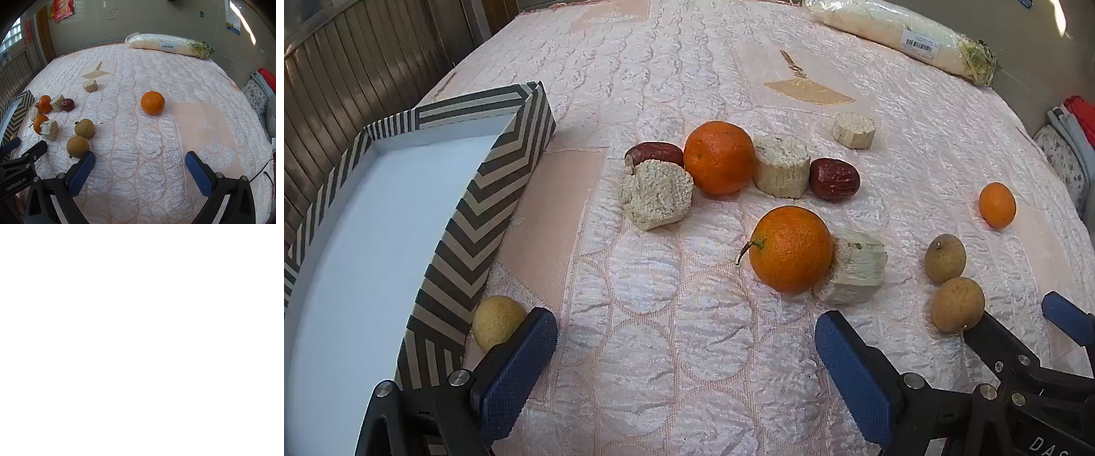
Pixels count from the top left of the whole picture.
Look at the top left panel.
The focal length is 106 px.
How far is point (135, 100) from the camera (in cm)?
16.3
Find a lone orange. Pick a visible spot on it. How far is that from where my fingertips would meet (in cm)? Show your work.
Where the fingertips would meet: pixel (139, 151), depth ≈ 12.9 cm
Lone orange: pixel (152, 105), depth ≈ 13.0 cm
Ahead = object depth − fingertip depth = 13.0 − 12.9 = 0.1 cm
Right of the fingertips ≈ 1.7 cm
Down from the fingertips ≈ -5.7 cm
Total distance = √(ahead² + right² + down²) = √(0.1² + 1.7² + (-5.7)²) = 5.9 cm
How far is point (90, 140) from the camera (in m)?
0.122
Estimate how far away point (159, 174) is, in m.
0.098
